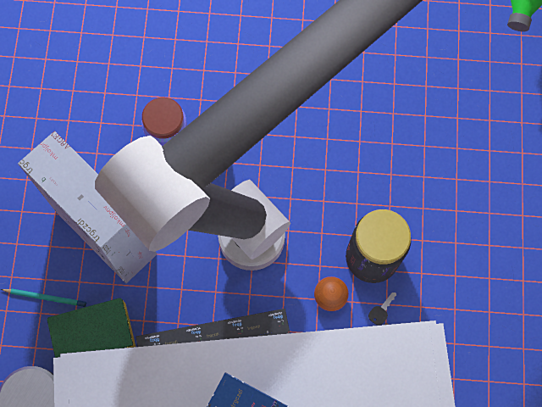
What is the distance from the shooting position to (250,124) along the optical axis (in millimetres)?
833

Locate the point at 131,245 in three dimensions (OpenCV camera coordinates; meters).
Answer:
(-0.179, 0.054, 1.160)

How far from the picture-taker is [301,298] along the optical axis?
1.272 m

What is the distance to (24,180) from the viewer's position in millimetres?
1317

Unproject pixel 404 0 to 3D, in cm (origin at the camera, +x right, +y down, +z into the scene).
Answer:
(13.3, -20.3, 90.2)

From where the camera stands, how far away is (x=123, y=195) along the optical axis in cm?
79.4

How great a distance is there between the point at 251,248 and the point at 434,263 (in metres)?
0.287

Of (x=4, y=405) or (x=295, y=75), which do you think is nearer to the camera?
(x=295, y=75)

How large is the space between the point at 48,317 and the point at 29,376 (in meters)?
0.081

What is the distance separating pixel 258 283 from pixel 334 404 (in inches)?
15.78

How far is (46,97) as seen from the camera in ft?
4.445

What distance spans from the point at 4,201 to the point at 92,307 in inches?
8.61

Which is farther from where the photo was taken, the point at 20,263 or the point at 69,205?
the point at 20,263

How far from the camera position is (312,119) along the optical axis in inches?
53.13

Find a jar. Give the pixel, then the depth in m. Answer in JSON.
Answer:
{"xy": [378, 246], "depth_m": 1.165}

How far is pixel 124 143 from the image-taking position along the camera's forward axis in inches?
52.56

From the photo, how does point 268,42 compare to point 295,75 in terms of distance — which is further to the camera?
point 268,42

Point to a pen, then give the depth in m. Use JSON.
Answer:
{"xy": [46, 297], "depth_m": 1.261}

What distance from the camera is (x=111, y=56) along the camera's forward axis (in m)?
1.375
